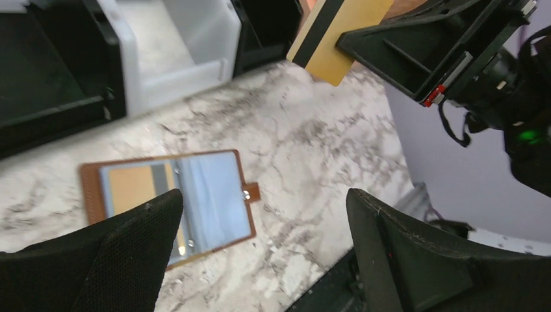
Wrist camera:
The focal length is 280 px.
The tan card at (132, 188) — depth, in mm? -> 239 mm.
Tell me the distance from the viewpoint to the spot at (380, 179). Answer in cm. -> 58.7 cm.
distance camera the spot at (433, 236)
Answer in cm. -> 8.3 cm.
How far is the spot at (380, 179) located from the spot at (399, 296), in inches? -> 20.8 in.
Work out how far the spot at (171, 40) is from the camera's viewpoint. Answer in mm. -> 301 mm.
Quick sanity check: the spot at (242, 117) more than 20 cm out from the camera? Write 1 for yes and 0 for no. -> 1
